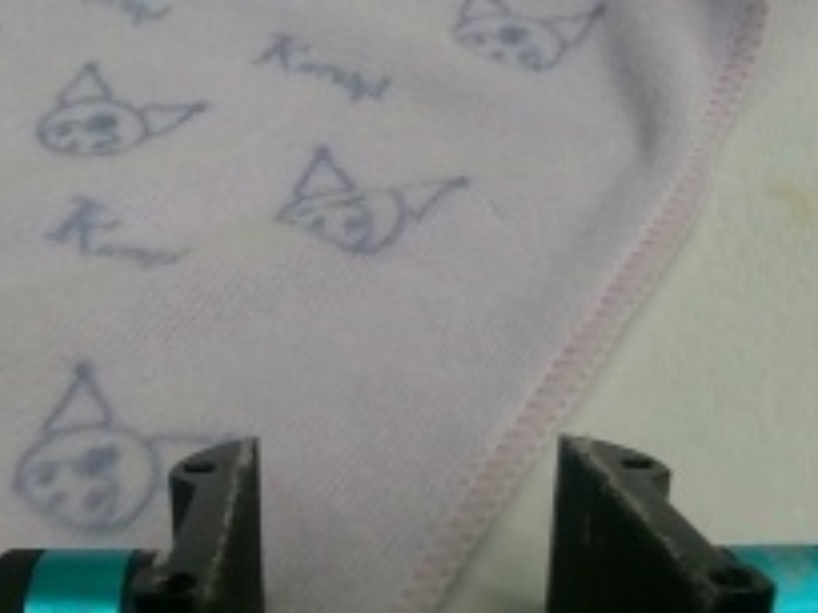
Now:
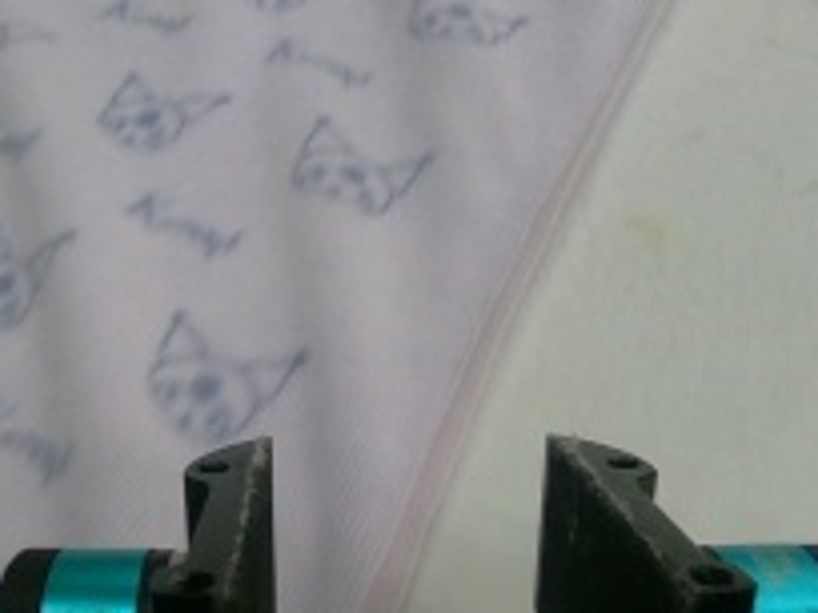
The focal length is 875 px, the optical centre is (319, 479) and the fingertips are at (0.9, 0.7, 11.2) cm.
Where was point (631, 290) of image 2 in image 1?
[769, 269]
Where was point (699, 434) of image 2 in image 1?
out of view
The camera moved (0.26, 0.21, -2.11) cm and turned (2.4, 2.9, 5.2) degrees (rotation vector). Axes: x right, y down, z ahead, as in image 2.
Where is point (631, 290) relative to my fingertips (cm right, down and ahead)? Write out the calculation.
Same point in image 1: (769, 269)
Lens distortion: small
Without the rotation = (769, 269) rotated by (-2.4, -2.9, -5.2) degrees = (692, 275)
Parallax in x = 692 − 631 = 61 px
Pixels from centre = 692 − 319 = 373 px
Depth = (focal length × move right − pixels from centre × move ahead) ÷ parallax = (875 × 0.26 − 373 × (-2.11)) ÷ 61 = (227.5 − (-787.03)) ÷ 61 = 1014.53 ÷ 61 = 16.6 cm
Right of the camera = (x − centre x) × depth ÷ focal length = (631 − 319) × 16.6 ÷ 875 = 5.9 cm
Down from the camera = (y − centre y) × depth ÷ focal length = (290 − 479) × 16.6 ÷ 875 = -3.6 cm
From the fingertips = (right, down, depth) − fingertips = (5.9, -3.6, 16.6) − (0.9, 0.7, 11.2) = (5.0, -4.3, 5.4) cm
Between the fingers? no
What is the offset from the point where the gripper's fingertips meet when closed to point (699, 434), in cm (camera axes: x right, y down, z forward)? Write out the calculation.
Same point in image 1: out of view, so can't triangulate
Depth ≈ 14.5 cm
Right of the camera = (x − centre x) × depth ÷ focal length = (699 − 319) × 14.5 ÷ 875 = 6.3 cm
Down from the camera = (y − centre y) × depth ÷ focal length = (434 − 479) × 14.5 ÷ 875 = -0.7 cm
From the fingertips = (right, down, depth) − fingertips = (6.3, -0.7, 14.5) − (0.9, 0.7, 11.2) = (5.4, -1.4, 3.3) cm
Between the fingers? no
